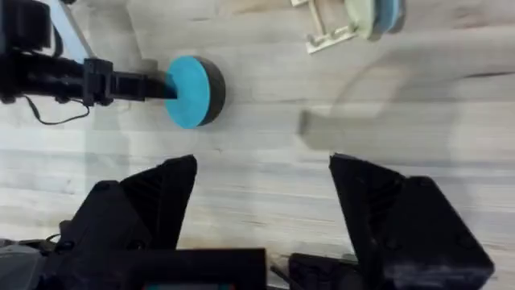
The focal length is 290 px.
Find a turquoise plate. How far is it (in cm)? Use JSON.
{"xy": [190, 91], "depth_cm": 46.8}
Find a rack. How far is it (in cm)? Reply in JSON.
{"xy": [332, 38], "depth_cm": 39.8}
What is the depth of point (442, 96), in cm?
38.3
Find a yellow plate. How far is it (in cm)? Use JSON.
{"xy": [360, 14], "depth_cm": 33.8}
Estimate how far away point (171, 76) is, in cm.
48.0
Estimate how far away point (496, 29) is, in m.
0.356
